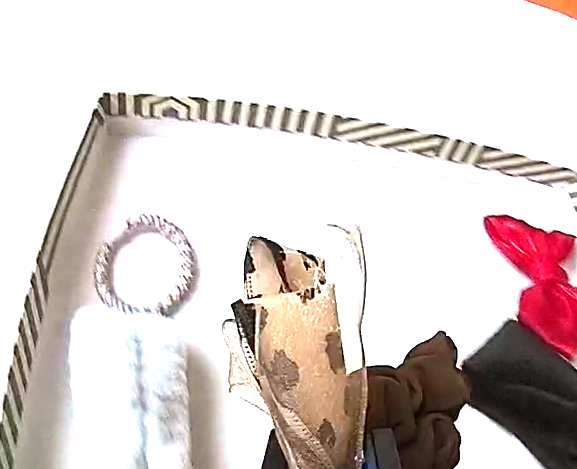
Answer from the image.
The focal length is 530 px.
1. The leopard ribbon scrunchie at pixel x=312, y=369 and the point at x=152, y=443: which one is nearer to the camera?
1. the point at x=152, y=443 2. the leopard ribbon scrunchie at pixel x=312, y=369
2
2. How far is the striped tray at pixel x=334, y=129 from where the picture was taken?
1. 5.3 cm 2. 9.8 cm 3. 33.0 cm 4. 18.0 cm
3
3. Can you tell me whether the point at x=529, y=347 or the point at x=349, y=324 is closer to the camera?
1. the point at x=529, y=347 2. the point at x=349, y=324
2
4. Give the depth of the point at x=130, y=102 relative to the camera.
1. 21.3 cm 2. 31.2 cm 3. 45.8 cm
2
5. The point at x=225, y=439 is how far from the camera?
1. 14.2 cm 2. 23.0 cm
2
